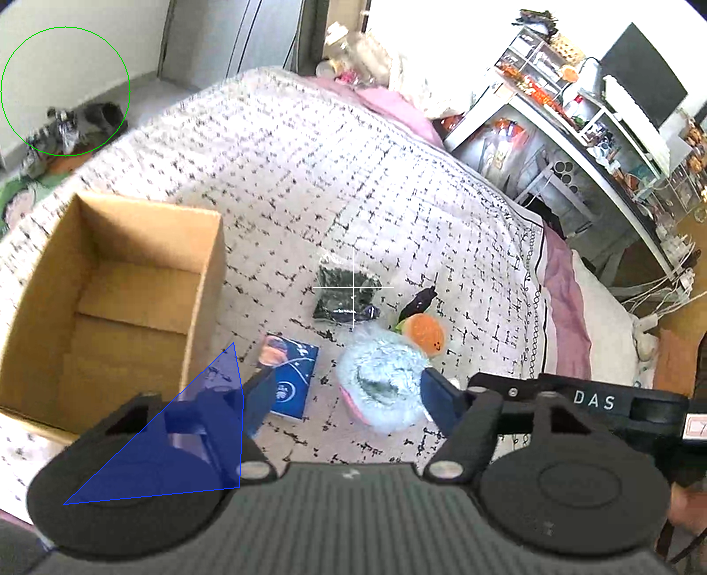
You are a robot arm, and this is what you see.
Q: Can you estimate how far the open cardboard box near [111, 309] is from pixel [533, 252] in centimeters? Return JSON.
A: {"answer_cm": 74.0}
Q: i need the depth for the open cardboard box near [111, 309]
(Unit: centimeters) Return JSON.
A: {"answer_cm": 25.8}
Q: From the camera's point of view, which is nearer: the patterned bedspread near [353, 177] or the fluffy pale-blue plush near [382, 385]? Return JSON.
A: {"answer": "fluffy pale-blue plush"}
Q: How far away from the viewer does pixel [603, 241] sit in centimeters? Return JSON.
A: {"answer_cm": 110.7}
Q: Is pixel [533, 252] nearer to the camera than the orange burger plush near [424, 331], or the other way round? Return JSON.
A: {"answer": "orange burger plush near [424, 331]"}
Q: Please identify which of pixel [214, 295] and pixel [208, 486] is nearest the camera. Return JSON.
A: {"answer": "pixel [208, 486]"}
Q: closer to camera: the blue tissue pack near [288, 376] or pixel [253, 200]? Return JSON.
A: {"answer": "blue tissue pack near [288, 376]"}
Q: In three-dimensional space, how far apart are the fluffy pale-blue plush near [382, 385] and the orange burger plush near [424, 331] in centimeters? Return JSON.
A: {"answer_cm": 9.1}
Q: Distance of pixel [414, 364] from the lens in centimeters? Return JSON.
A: {"answer_cm": 26.4}
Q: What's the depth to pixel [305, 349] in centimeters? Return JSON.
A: {"answer_cm": 29.7}
